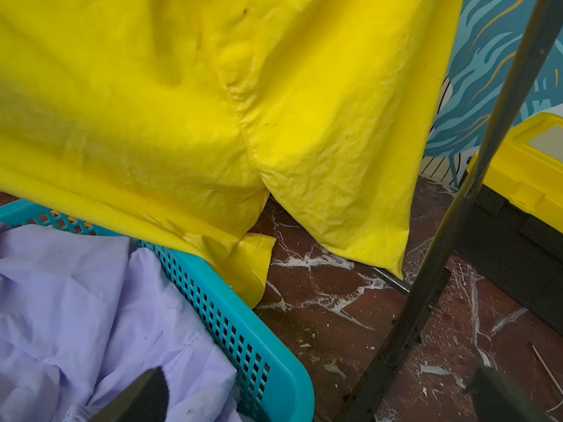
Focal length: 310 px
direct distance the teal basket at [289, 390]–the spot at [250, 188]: 16.0 cm
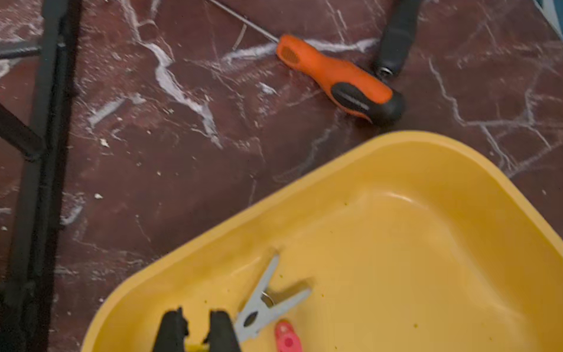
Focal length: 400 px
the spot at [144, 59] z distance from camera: 32.1 cm
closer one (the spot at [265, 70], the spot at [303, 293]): the spot at [303, 293]
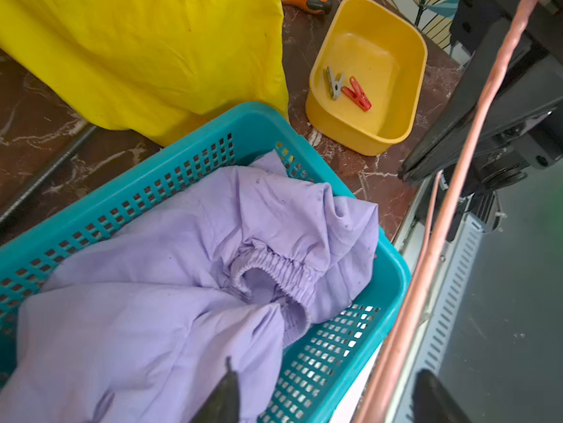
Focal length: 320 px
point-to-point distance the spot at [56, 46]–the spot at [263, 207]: 25.6 cm
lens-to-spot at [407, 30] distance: 52.4 cm
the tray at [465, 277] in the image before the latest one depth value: 28.9 cm
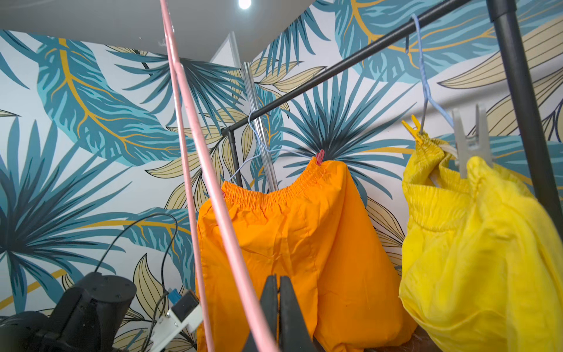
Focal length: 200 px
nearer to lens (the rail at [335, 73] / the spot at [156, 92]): the rail at [335, 73]
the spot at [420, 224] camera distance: 23.9 cm
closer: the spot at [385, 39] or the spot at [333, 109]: the spot at [385, 39]
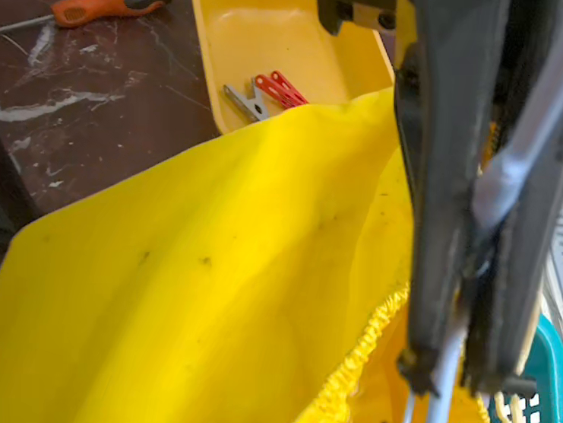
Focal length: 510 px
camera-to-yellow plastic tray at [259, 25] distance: 57.4 cm
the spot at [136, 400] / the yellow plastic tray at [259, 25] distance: 44.1 cm
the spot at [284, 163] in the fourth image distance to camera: 86.3 cm
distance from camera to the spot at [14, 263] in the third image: 27.0 cm
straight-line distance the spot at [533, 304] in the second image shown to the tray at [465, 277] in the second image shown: 3.4 cm
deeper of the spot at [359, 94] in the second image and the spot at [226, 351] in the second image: the spot at [359, 94] in the second image
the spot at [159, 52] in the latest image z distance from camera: 54.6 cm
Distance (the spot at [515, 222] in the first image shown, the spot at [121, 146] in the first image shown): 41.1 cm
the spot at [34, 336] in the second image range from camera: 24.4 cm
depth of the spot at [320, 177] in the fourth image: 48.5 cm
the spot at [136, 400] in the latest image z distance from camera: 21.1 cm
